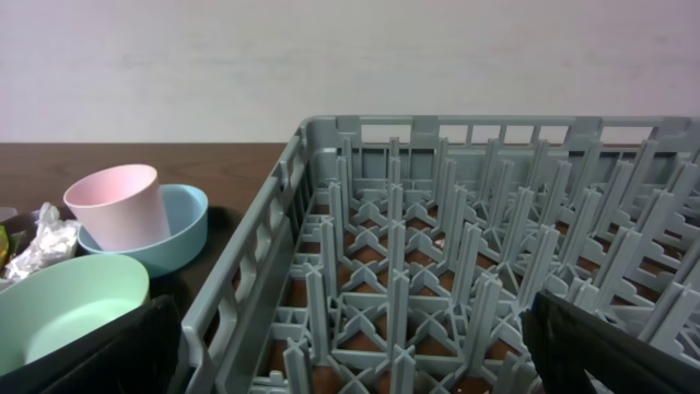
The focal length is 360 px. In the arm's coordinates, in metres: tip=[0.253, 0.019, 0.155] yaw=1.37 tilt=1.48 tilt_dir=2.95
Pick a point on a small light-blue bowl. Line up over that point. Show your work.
Small light-blue bowl: at (164, 256)
Where the gripper would land: below the image
Offset right in the image ≈ -0.180 m
Offset up in the image ≈ 0.194 m
Image right, in the arm's axes = (cos(yaw), sin(yaw)) = (cos(1.37), sin(1.37)) = (0.199, 0.980)
Image up, in the arm's axes = (-sin(yaw), cos(yaw)) = (-0.980, 0.199)
Move = offset right · image right + offset up · image up = -0.180 · (0.199, 0.980) + 0.194 · (-0.980, 0.199) = (-0.226, -0.138) m
Target = tip + move = (0.253, 0.019) + (-0.226, -0.138) = (0.027, -0.119) m
Length of the move = √((-0.226)² + (-0.138)²) = 0.265 m
Already lined up (within 0.02 m)? 0.265 ≥ 0.02, so no
